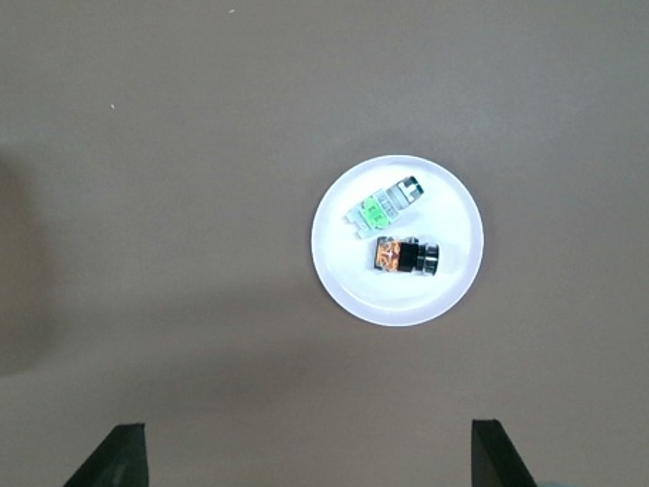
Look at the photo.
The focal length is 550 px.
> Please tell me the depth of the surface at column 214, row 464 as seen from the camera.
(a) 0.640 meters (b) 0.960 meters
a
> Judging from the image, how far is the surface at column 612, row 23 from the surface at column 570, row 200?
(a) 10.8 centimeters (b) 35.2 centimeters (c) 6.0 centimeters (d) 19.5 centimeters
d
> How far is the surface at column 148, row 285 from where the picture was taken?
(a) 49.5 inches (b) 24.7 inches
b
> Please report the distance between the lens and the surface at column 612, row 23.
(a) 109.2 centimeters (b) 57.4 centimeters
b
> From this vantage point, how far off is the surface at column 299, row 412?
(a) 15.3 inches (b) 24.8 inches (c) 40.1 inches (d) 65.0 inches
b
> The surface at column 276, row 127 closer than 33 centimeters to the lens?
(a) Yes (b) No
b
